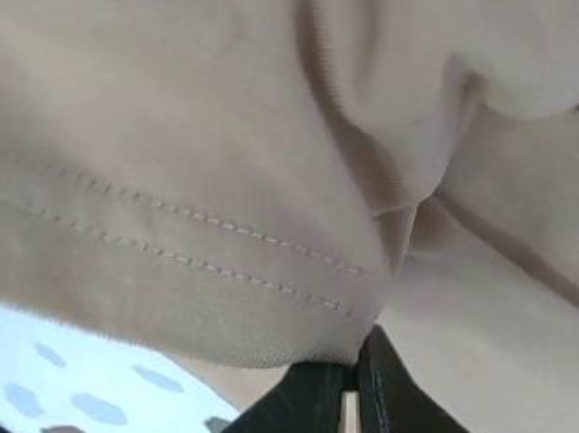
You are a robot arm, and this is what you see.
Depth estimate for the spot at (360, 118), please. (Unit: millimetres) about 122 millimetres
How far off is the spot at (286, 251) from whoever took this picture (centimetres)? about 12.1 centimetres
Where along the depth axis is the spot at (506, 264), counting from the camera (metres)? about 0.156 metres
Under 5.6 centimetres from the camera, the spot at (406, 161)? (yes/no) no
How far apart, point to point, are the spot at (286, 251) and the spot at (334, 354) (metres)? about 0.019 metres
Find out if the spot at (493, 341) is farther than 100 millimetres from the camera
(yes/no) yes
